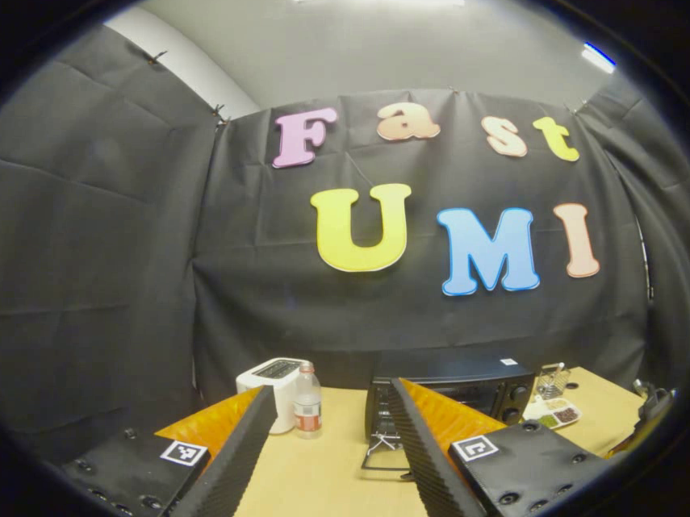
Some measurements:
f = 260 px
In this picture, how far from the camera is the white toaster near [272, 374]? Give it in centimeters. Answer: Close to 55.2 centimeters.
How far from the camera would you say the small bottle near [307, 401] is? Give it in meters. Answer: About 0.484 meters.
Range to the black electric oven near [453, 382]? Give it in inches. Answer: About 16.1 inches.
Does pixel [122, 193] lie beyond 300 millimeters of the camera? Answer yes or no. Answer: yes
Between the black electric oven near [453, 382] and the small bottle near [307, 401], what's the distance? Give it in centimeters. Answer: Looks like 31.4 centimeters.
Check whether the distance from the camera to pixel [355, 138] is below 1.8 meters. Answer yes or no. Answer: yes
